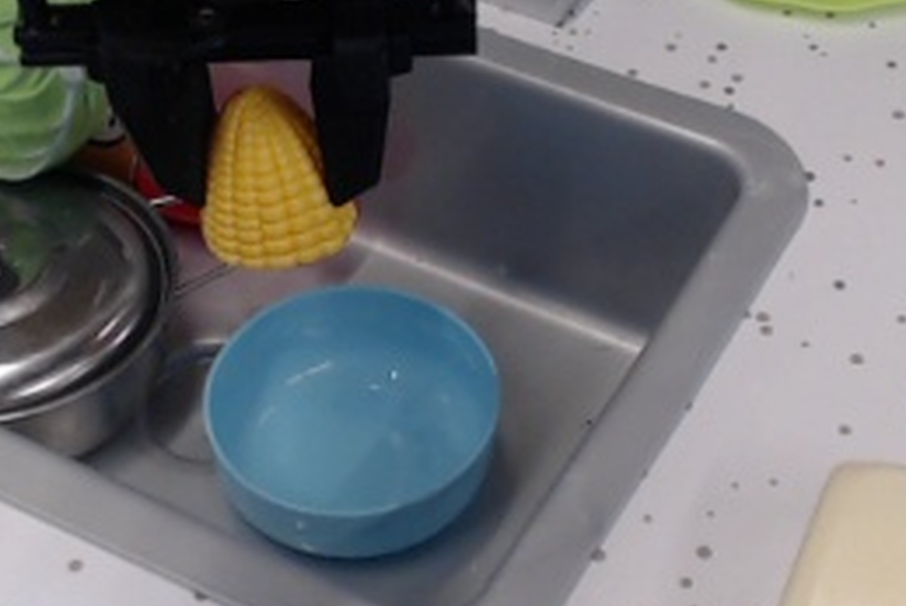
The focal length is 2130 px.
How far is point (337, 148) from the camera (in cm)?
46.9
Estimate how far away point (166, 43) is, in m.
0.457
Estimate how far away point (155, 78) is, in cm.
45.3
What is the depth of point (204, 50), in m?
0.460
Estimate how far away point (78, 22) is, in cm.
45.8
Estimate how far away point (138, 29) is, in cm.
45.0
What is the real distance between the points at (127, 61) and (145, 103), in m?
0.013
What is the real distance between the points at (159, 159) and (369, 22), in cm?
6.1
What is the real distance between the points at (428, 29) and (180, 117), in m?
0.061
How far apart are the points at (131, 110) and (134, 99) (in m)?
0.003
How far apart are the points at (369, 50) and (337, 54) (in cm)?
0.7
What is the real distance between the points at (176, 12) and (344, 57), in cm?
4.0
